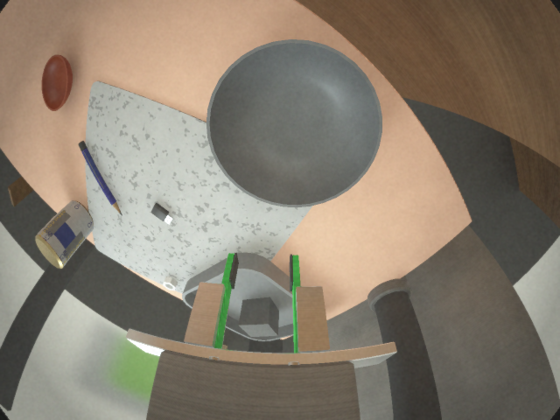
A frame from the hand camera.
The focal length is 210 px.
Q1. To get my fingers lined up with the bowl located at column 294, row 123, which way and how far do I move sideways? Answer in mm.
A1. 24 to the right

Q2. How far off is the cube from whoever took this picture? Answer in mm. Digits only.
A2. 335

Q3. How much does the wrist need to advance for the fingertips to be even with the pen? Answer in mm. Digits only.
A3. 120

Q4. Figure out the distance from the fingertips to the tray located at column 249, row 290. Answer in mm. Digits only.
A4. 253

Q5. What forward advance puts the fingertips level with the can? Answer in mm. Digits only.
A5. 59

